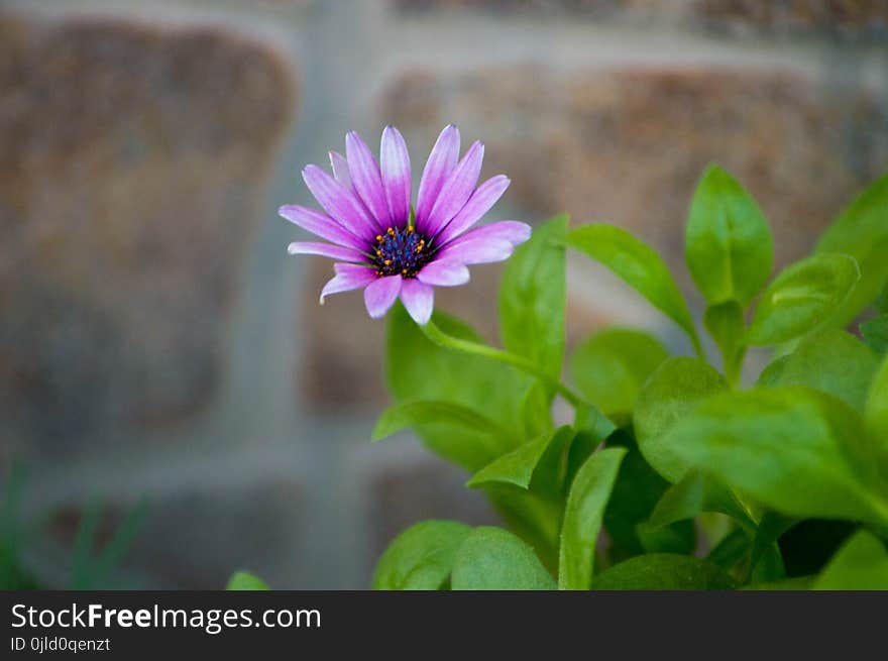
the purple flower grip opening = 5.5 cm.
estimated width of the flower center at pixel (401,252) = 1.4 cm.
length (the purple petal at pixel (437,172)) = 2.5 cm.
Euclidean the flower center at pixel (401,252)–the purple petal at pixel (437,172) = 2.3 cm.
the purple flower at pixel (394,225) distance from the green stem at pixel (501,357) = 4.2 cm.
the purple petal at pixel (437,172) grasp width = 0.6 cm.
